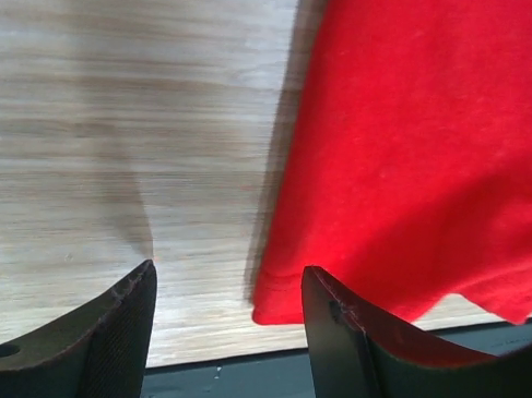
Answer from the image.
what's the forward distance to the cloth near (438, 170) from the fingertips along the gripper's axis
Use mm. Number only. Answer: 35
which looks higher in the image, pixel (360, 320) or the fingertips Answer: the fingertips
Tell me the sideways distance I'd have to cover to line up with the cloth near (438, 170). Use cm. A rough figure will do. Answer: right: 8
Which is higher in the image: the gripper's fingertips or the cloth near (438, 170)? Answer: the cloth near (438, 170)
